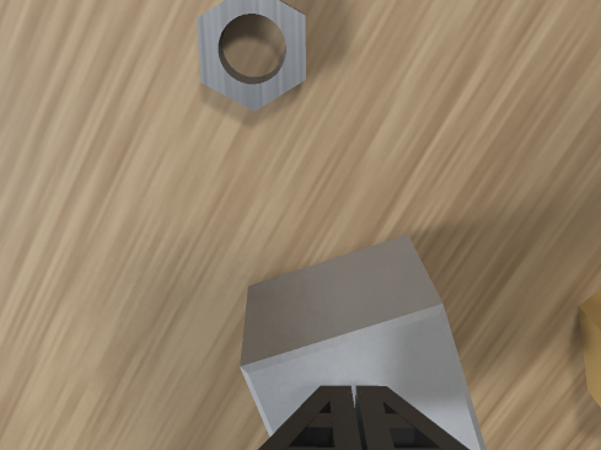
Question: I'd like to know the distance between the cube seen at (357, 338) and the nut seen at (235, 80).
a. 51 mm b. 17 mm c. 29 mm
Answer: a

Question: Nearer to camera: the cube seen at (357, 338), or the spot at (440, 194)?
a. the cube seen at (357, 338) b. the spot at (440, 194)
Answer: a

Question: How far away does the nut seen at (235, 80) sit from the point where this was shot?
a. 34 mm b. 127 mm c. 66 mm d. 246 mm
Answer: b

